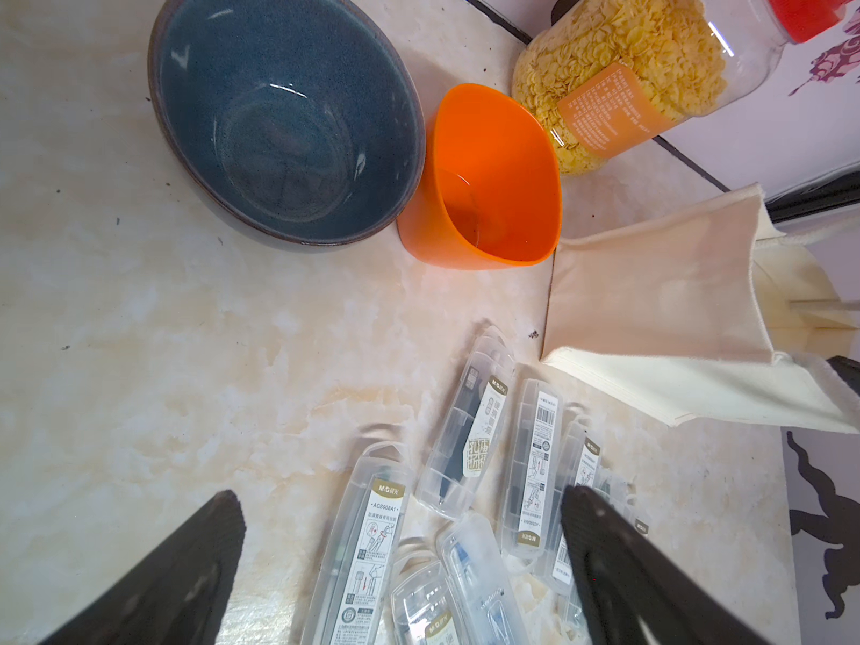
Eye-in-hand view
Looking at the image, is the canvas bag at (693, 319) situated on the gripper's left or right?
Right.
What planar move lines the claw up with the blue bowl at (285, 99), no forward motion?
7.3 cm to the left, 9.6 cm up.
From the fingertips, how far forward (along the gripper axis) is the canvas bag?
Roughly 14.0 cm.
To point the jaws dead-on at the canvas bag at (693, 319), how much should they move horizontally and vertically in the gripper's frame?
18.7 cm to the right, 2.0 cm down.
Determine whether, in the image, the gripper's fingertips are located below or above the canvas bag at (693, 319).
Below.
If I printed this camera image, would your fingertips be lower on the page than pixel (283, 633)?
No.
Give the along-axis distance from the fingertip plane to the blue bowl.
Roughly 20.3 cm.
